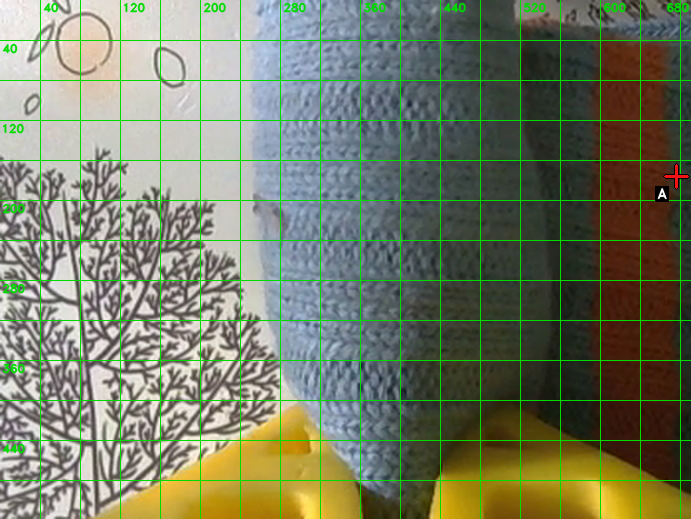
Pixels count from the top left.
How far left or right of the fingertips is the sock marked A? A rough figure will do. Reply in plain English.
Roughly 4 centimeters right for the sock marked A.

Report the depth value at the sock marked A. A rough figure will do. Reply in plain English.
Somewhere near 10 centimeters.

